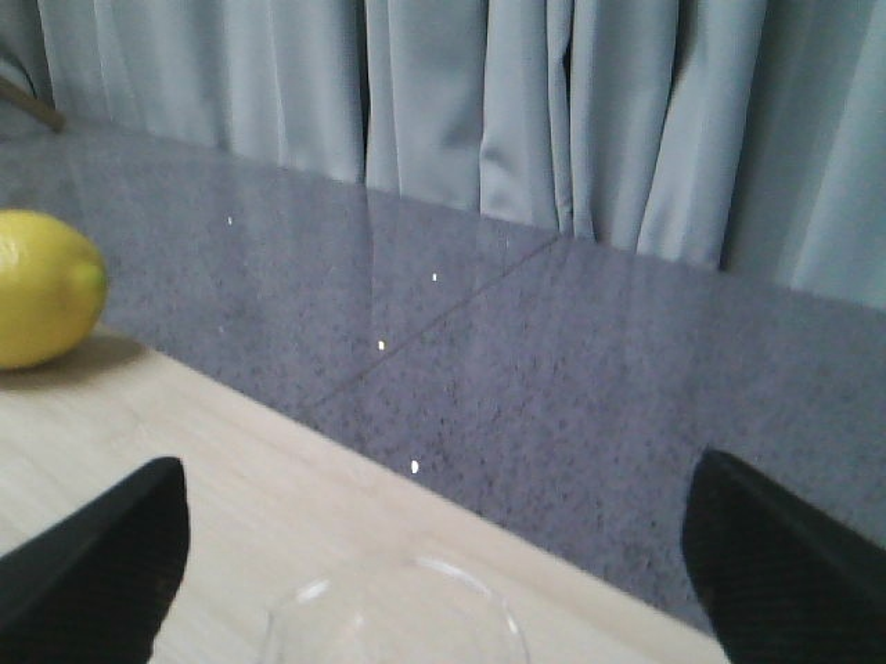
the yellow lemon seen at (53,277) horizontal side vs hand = Left
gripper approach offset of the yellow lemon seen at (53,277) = 0.170 m
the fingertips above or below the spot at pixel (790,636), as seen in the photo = Above
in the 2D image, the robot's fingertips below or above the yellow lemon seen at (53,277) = Below
